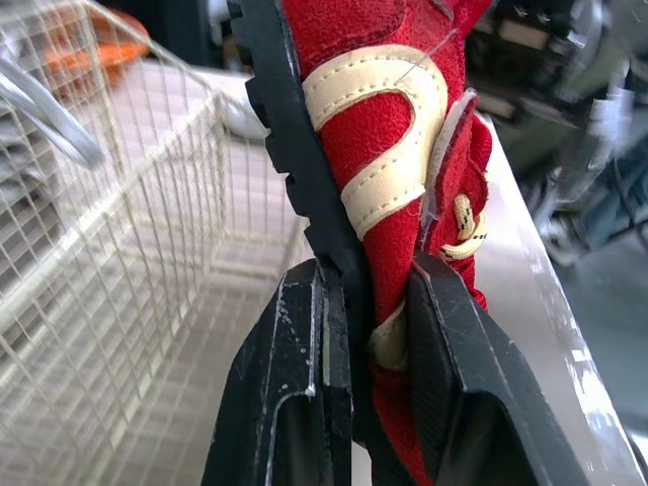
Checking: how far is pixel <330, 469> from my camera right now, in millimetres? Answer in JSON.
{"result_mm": 64}

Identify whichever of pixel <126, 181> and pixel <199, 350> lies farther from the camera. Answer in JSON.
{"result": "pixel <199, 350>"}

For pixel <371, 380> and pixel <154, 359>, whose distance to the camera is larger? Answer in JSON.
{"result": "pixel <154, 359>"}

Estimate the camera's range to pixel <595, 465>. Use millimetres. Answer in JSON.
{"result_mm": 243}

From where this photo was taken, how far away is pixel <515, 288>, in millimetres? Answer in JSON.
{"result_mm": 358}

